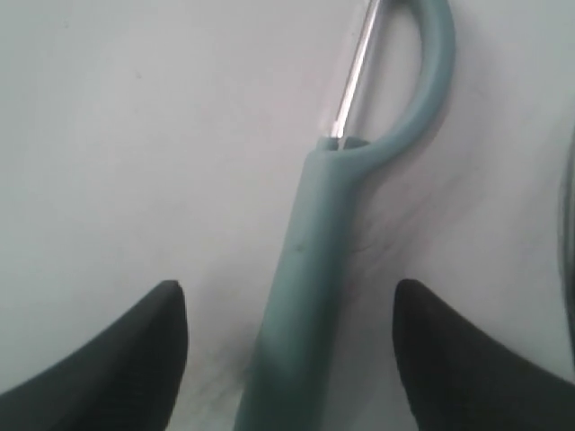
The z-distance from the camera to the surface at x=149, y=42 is 0.140 m.
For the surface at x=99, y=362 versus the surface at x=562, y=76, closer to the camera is the surface at x=99, y=362.
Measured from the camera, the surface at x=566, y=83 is 0.139 m away.
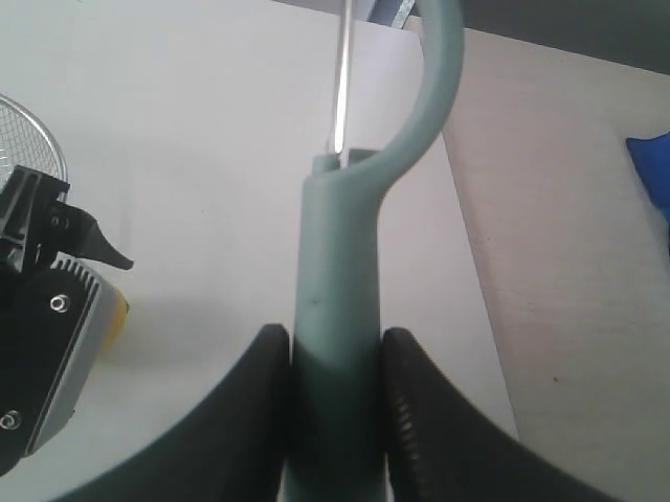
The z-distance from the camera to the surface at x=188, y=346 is 0.416 m.
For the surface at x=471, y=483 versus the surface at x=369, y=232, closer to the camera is the surface at x=471, y=483.
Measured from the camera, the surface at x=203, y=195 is 0.492 m away.
